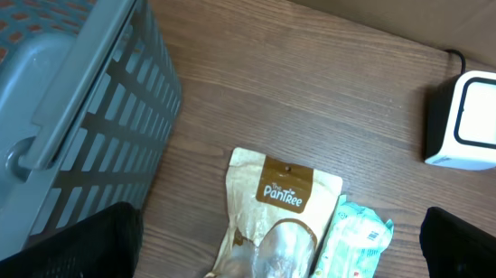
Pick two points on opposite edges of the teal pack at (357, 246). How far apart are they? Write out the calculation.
Real size: about 7.3 cm
Endpoints: (326, 235), (379, 254)
Apparent size = sqrt((379 - 326)^2 + (254 - 235)^2) = 56 px
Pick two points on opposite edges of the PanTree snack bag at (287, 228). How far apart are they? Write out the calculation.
Real size: about 12.2 cm
Endpoints: (229, 213), (322, 237)
Apparent size = sqrt((322 - 229)^2 + (237 - 213)^2) = 96 px
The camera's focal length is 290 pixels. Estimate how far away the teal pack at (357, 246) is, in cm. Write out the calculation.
Depth = focal length * real size / apparent size = 290 * 7.3 / 56 = 37.8 cm
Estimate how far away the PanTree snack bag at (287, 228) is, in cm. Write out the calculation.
Depth = focal length * real size / apparent size = 290 * 12.2 / 96 = 36.9 cm
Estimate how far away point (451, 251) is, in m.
0.080
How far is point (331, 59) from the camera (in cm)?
44.7
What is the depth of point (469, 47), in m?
0.438
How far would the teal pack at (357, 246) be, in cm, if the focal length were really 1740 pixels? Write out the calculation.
Depth = focal length * real size / apparent size = 1740 * 7.3 / 56 = 226.8 cm
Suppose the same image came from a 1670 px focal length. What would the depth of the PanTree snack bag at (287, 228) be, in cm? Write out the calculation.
Depth = focal length * real size / apparent size = 1670 * 12.2 / 96 = 212.2 cm
